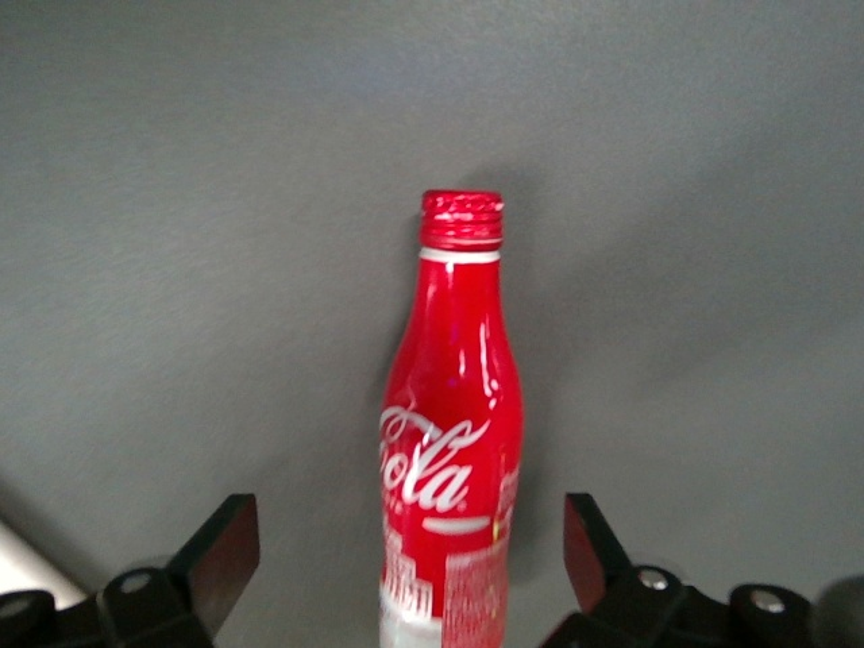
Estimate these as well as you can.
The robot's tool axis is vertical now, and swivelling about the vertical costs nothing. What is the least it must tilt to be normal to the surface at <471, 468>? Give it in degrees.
~11 degrees
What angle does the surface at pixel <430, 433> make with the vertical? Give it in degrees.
~69 degrees
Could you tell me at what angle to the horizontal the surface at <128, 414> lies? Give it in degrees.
~0 degrees
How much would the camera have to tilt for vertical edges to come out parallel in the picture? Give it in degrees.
~75 degrees
